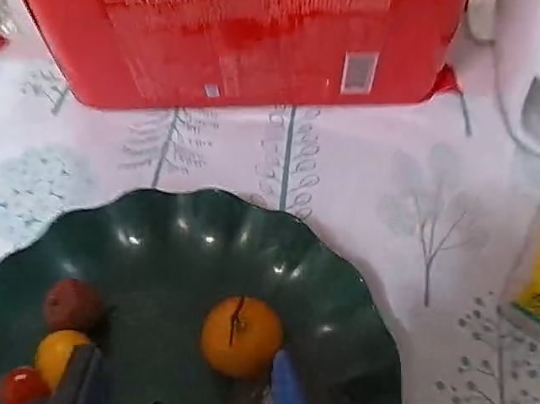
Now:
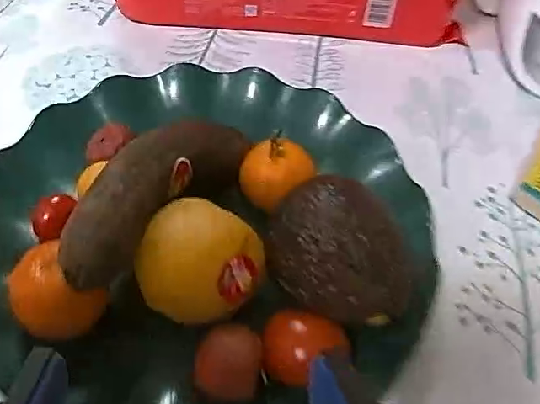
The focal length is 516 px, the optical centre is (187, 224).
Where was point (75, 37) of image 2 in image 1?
[29, 133]
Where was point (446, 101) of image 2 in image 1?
[434, 183]
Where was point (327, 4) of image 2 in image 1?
[297, 77]
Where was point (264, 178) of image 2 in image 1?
[227, 353]
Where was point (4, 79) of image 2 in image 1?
out of view
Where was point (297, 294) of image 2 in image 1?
out of view
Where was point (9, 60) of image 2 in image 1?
out of view
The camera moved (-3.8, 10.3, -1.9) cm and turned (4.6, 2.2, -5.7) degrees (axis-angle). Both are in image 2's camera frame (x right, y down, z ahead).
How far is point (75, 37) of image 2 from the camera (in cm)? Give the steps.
Same point in image 1: (29, 133)
Lens distortion: too large to triangulate
Estimated depth: about 40.2 cm
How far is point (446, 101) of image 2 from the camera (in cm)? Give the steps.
Same point in image 1: (434, 183)
Lens distortion: too large to triangulate
Estimated depth: about 33.4 cm
